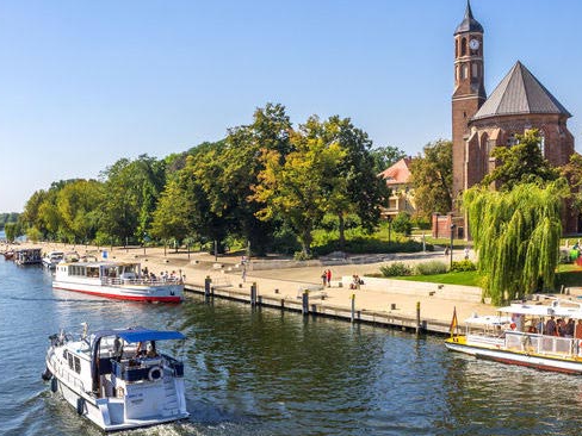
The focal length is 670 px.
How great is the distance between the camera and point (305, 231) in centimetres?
7326

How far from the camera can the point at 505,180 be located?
187ft

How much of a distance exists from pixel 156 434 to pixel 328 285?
3387 centimetres

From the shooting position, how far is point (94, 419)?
2467 cm

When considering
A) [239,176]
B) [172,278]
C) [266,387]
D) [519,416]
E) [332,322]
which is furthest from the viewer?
[239,176]

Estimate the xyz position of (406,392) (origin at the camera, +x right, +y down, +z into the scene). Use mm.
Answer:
(4742, 7195, 27714)

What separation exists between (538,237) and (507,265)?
2.42 metres

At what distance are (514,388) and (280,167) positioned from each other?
47.8 meters

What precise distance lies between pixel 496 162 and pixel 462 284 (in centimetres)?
3606

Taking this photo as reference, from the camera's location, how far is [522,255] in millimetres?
40056

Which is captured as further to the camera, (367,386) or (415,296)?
(415,296)

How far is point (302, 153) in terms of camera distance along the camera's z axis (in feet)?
238

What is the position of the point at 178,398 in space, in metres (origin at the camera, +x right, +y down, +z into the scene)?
(-4.08, 6.54, 24.47)

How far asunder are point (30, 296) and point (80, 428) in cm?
4378

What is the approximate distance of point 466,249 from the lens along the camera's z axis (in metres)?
63.4

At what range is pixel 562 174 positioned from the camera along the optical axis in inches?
2086

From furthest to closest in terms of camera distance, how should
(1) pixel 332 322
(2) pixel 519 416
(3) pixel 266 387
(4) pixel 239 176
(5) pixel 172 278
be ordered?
(4) pixel 239 176 → (5) pixel 172 278 → (1) pixel 332 322 → (3) pixel 266 387 → (2) pixel 519 416

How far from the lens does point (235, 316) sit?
48215mm

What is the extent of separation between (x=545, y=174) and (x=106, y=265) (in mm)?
40462

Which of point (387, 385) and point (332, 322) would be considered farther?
point (332, 322)

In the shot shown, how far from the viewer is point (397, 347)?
35917 millimetres

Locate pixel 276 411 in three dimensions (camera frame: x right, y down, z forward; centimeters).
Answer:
(-57, 739, 2573)

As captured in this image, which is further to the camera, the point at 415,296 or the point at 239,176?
the point at 239,176
